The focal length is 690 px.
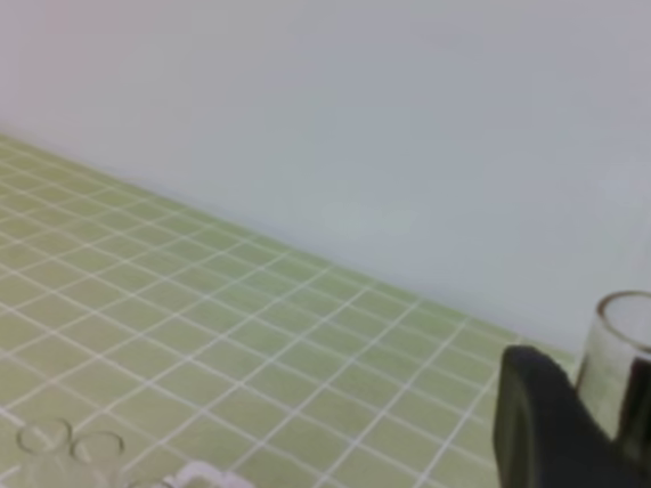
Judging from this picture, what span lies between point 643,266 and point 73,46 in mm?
602

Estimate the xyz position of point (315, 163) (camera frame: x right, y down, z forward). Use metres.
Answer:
(-0.010, -0.075, 0.645)

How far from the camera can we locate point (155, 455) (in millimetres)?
401

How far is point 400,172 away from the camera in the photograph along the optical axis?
603 mm

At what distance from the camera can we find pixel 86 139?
79.4 centimetres

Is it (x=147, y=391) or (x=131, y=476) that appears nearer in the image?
(x=131, y=476)

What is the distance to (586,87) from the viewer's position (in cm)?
49.8

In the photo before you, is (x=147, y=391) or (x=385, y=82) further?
(x=385, y=82)

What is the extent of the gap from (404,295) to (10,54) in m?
0.541

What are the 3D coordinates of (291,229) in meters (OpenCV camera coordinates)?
(-0.034, -0.014, 0.687)

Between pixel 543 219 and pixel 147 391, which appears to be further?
pixel 543 219

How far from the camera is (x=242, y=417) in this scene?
44.3cm

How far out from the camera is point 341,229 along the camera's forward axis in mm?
658

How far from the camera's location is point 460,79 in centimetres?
54.2

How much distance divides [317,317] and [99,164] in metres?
0.372

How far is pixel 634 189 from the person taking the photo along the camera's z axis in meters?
0.512

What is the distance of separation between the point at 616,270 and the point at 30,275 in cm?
46.7

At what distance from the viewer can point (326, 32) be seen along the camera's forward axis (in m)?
0.584

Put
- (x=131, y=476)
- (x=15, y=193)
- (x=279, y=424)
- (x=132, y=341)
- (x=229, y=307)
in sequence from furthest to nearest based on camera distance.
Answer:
(x=15, y=193)
(x=229, y=307)
(x=132, y=341)
(x=279, y=424)
(x=131, y=476)

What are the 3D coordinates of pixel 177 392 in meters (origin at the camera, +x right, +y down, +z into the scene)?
(-0.098, 0.098, 0.456)

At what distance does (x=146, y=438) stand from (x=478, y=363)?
261 millimetres

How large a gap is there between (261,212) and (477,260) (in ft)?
0.730

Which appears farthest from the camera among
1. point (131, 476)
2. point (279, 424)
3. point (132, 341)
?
point (132, 341)
